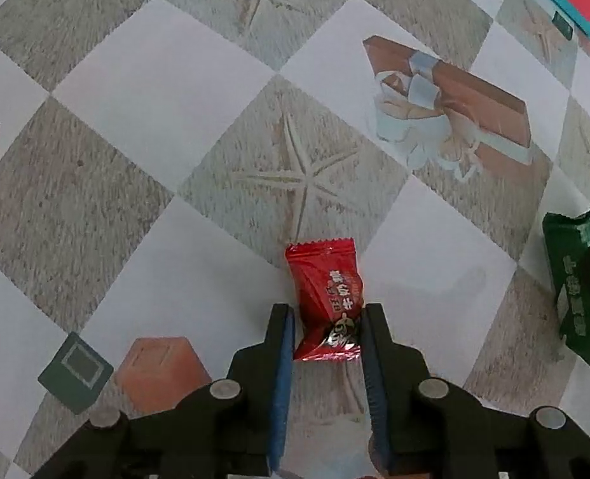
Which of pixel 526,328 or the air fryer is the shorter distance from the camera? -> Not found
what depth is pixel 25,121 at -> 11.8 centimeters
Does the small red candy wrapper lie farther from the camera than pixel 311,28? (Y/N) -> N
